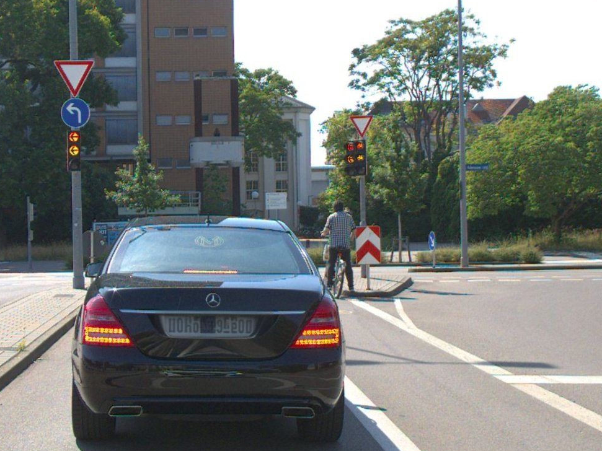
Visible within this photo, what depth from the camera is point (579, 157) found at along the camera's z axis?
50006 mm

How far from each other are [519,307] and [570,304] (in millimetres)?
1219

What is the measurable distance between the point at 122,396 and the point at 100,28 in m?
58.1

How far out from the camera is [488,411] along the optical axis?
8.30 m

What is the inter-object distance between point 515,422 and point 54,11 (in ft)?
181

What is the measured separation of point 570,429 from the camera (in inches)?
303

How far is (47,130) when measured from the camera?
5911 centimetres

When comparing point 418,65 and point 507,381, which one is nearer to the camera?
point 507,381

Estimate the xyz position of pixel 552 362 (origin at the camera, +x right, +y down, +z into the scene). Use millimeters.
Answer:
(2752, 1438, 11312)

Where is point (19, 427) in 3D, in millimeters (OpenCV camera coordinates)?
(-2031, 1399, 7103)

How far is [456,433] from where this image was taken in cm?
741

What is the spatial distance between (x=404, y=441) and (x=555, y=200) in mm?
45031

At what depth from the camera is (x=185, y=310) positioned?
6.00 meters

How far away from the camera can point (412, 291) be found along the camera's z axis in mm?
21532

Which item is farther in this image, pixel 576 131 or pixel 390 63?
pixel 390 63

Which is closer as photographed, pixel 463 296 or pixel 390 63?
pixel 463 296

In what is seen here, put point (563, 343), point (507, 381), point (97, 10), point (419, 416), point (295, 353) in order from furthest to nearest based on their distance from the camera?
point (97, 10) → point (563, 343) → point (507, 381) → point (419, 416) → point (295, 353)

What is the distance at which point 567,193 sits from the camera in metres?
62.5

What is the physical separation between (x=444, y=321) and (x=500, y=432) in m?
7.99

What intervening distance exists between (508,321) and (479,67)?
211 ft

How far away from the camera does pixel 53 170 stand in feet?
191

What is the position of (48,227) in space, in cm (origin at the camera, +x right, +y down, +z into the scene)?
(-1682, 9, 6548)

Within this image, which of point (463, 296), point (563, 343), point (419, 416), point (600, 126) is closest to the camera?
point (419, 416)
